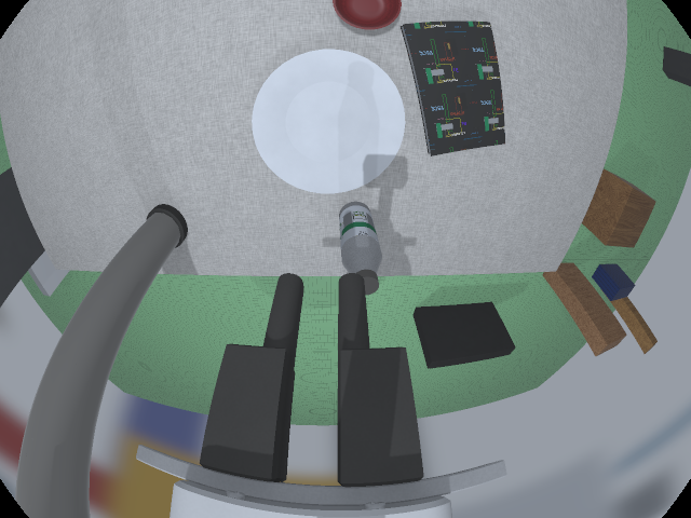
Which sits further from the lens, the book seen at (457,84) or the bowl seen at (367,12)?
the book
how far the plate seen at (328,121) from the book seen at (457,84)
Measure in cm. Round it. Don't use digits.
nineteen centimetres
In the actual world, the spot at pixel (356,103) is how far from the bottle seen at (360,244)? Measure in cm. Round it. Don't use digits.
twenty centimetres
